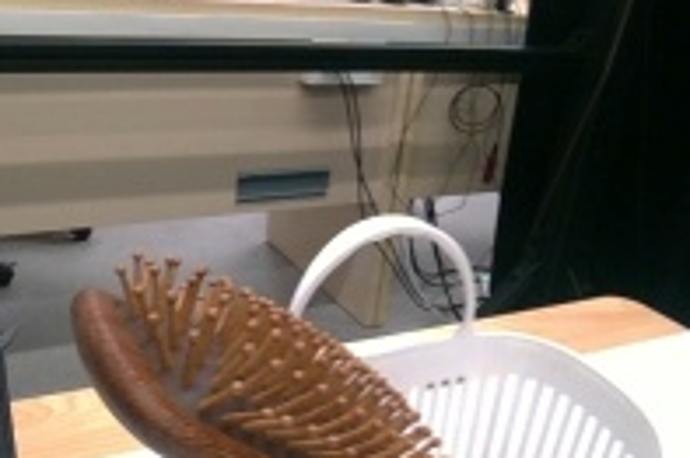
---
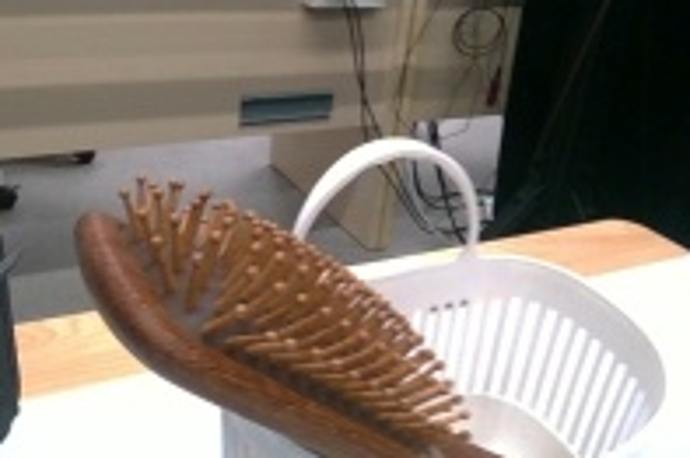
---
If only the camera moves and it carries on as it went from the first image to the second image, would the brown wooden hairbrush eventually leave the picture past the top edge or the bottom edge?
the top edge
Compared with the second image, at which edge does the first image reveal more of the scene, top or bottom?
top
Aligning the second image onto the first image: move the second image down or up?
down
